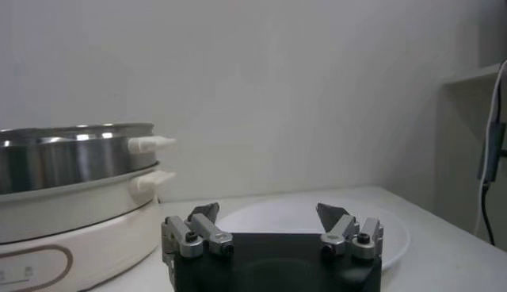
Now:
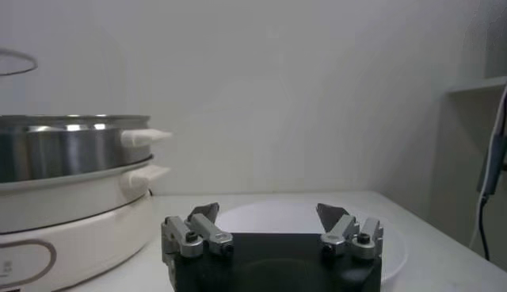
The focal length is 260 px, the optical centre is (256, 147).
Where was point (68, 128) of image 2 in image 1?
[78, 138]
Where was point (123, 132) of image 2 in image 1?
[129, 140]
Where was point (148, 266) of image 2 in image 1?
[158, 268]
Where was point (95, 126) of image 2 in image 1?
[103, 135]
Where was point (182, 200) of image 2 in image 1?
[189, 204]
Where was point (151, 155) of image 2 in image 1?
[157, 162]
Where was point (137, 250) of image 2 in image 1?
[148, 252]
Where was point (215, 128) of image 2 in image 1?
[217, 132]
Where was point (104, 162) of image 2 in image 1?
[113, 169]
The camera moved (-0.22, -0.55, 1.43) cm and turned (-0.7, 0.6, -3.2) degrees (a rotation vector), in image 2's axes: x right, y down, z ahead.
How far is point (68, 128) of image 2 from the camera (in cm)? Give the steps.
Same point in image 1: (78, 138)
Lens distortion: small
Without the rotation = (78, 138) rotated by (0.7, -0.6, 3.2) degrees = (75, 125)
Parallax in x = 75 − 68 = 7 px, too small to triangulate
Depth ≈ 31.3 cm
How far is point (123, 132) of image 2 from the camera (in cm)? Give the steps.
Same point in image 1: (129, 140)
Lens distortion: small
Without the rotation = (129, 140) rotated by (0.7, -0.6, 3.2) degrees = (126, 130)
Parallax in x = 126 − 123 = 3 px, too small to triangulate
Depth ≈ 36.7 cm
